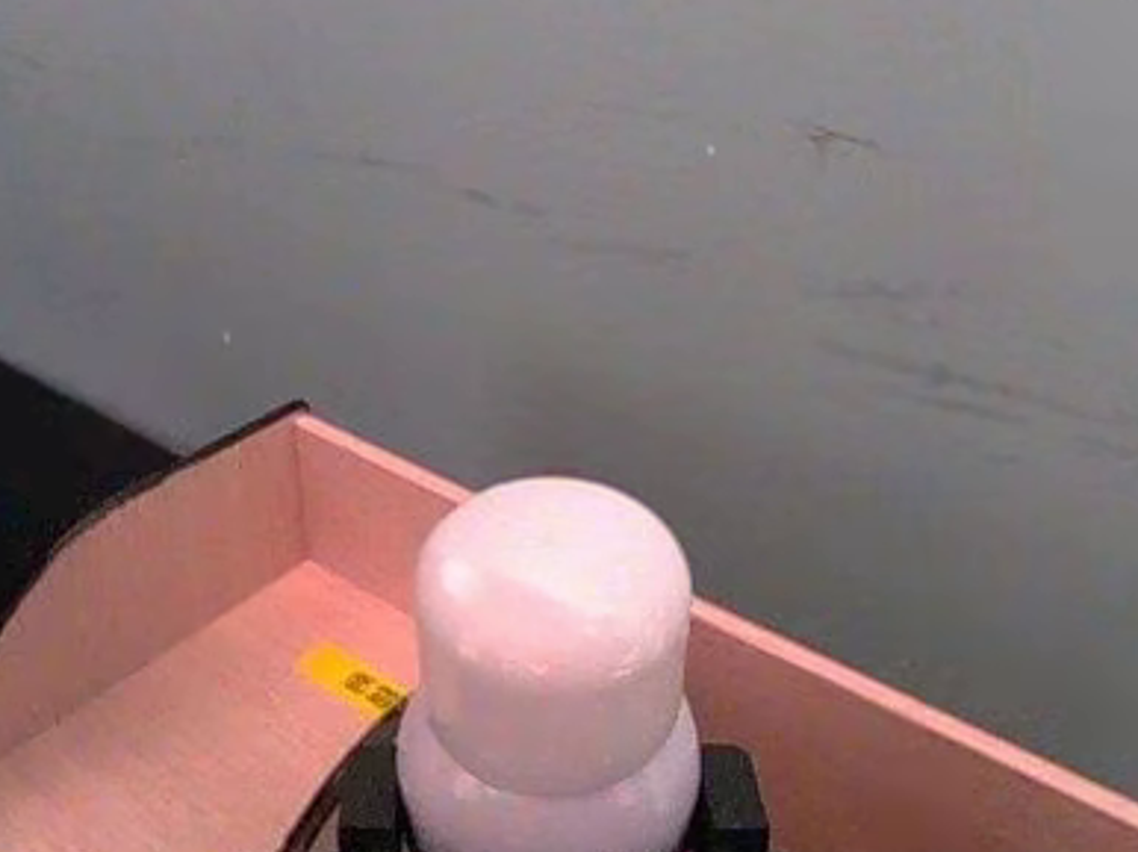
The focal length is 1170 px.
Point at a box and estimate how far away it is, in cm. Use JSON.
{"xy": [196, 658], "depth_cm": 33.8}
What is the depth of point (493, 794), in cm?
14.1
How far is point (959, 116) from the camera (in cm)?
28.1
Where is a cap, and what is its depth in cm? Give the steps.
Position in the image: (549, 579)
Opposite edges: (554, 479), (554, 794)
Size in the image = 794 - 479 = 315 px
Physical size ≈ 3.8 cm
Depth = focal length * physical size / size in the image = 1170 * 3.8 / 315 = 14.1 cm
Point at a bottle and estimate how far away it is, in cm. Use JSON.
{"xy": [549, 735], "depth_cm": 13.4}
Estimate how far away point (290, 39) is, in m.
0.41
